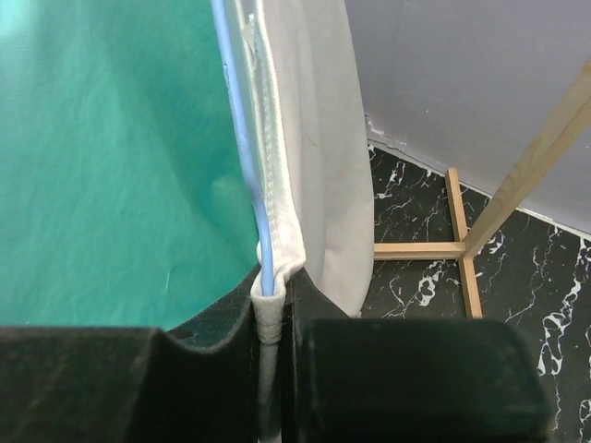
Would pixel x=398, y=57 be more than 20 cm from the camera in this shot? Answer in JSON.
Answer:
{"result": true}
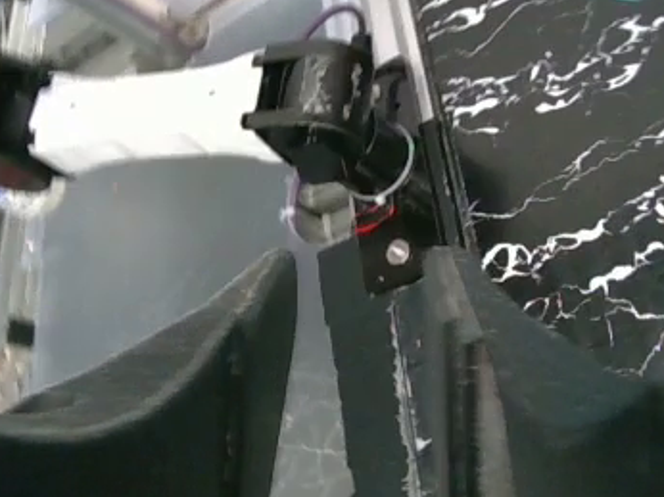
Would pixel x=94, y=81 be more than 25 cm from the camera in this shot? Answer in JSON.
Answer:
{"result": true}
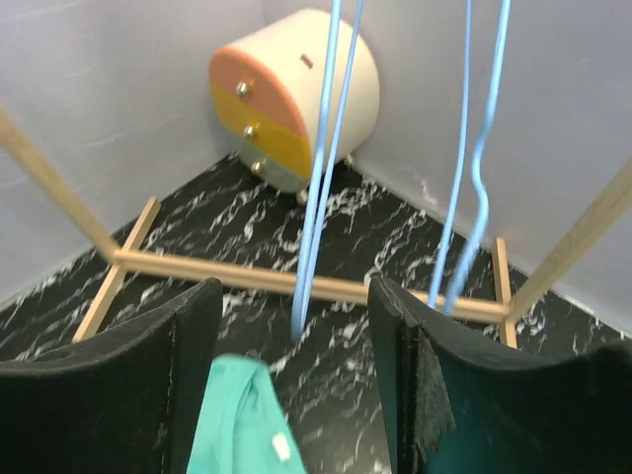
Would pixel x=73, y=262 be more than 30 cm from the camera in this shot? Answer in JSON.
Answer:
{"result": true}
